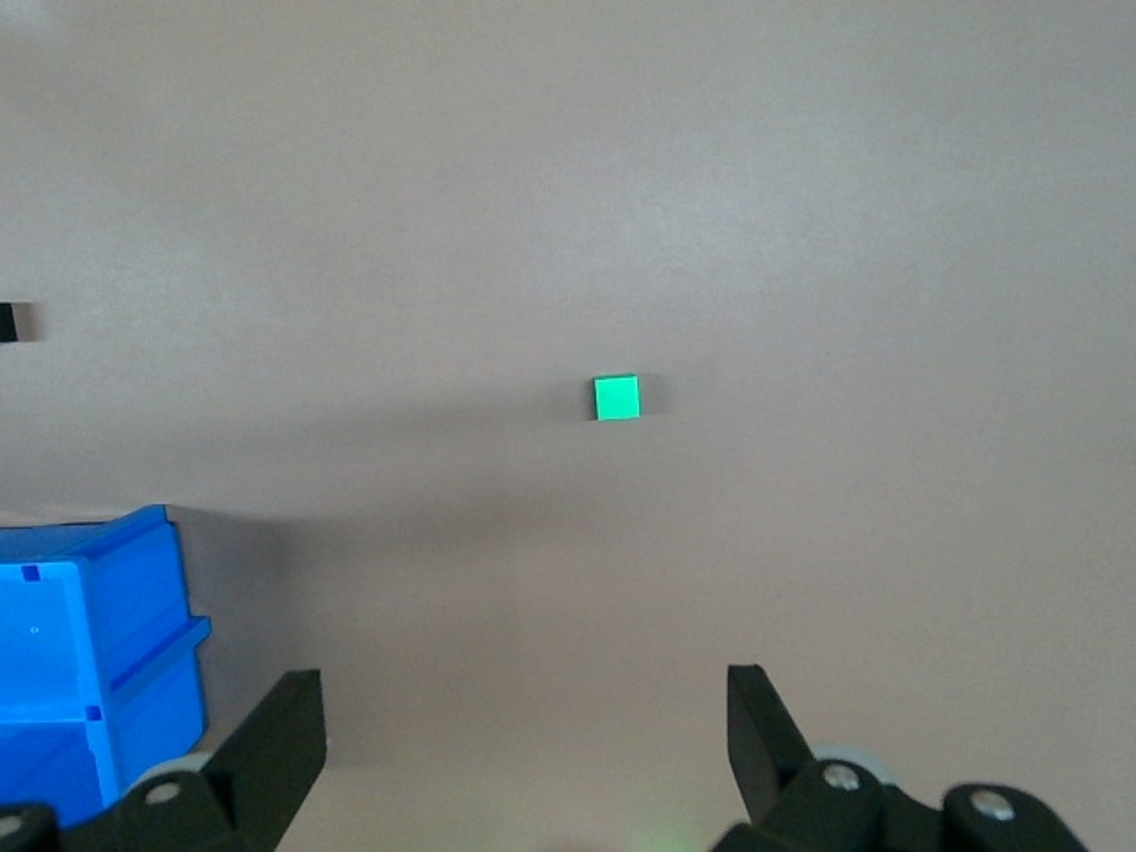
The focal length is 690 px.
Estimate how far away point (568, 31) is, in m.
0.560
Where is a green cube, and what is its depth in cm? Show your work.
Position in the image: (618, 396)
Opposite edges: (615, 375), (618, 419)
Apparent span = sqrt((618 - 615)^2 + (419 - 375)^2) = 44 px
Real span ≈ 3.8 cm
Distance = focal length * real span / apparent span = 690 * 3.8 / 44 = 59.6 cm
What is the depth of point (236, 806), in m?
0.113
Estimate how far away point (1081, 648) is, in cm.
64.1
